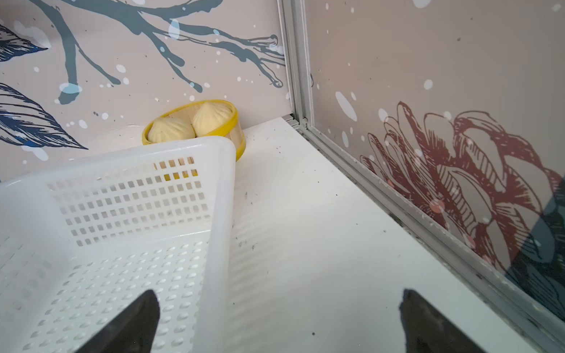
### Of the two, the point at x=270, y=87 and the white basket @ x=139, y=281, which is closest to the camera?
The white basket @ x=139, y=281

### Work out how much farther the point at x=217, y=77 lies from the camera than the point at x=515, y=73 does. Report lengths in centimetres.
Roughly 29.4 cm

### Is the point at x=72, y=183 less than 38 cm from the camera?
Yes

